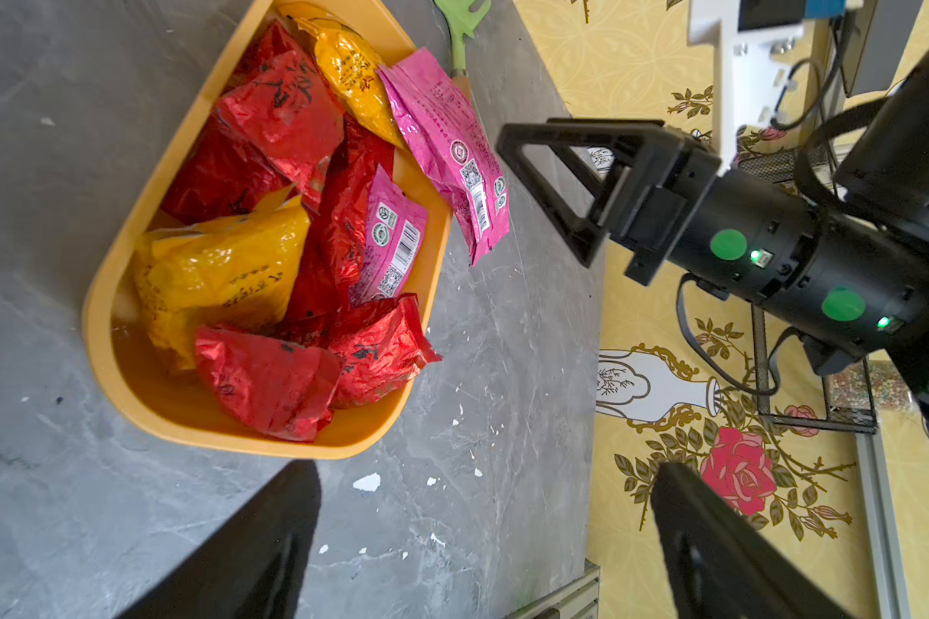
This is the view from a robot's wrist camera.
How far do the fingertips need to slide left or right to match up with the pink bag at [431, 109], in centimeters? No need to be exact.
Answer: left: 3 centimeters
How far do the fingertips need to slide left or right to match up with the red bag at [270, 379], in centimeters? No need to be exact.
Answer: left: 8 centimeters
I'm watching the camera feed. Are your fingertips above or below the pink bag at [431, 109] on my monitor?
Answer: below
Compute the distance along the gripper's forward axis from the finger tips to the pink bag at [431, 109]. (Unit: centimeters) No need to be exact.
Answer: about 20 centimeters
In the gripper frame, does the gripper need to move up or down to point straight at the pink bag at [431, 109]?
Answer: up
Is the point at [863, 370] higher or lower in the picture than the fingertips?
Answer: higher
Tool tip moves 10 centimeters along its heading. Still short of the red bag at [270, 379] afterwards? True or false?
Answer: false
